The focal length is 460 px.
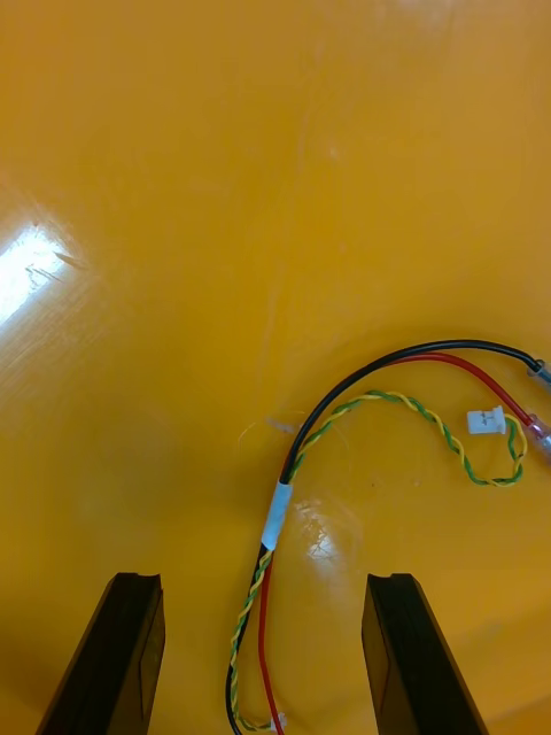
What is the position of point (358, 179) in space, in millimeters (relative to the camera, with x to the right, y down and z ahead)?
(20, -40, 97)

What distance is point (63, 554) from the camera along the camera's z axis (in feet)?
0.47

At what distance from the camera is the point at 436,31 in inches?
3.39

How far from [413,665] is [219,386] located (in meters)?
0.07

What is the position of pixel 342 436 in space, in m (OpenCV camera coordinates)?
(0.021, 0.019, 0.121)

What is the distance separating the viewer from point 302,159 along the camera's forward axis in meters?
0.10

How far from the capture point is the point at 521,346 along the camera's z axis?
0.11 metres

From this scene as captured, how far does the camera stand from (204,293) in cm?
10.8

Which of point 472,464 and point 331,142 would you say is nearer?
point 331,142

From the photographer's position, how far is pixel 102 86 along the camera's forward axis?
0.09m

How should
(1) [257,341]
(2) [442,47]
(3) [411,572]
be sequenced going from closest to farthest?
(2) [442,47] → (1) [257,341] → (3) [411,572]

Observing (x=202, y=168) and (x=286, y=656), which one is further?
(x=286, y=656)

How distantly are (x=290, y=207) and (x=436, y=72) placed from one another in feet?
0.12

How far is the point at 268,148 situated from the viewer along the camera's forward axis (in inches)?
3.76

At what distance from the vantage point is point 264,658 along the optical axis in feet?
0.51

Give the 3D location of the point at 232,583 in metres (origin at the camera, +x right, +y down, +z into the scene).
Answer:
(-0.011, 0.069, 0.144)

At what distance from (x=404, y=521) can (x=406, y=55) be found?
0.12 metres

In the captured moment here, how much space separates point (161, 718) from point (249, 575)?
8.4cm

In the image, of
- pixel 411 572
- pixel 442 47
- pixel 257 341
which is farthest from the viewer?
pixel 411 572

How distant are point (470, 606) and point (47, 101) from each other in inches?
7.03

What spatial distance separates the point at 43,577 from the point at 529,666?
16.5 cm

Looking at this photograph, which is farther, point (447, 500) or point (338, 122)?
point (447, 500)

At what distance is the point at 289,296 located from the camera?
108mm
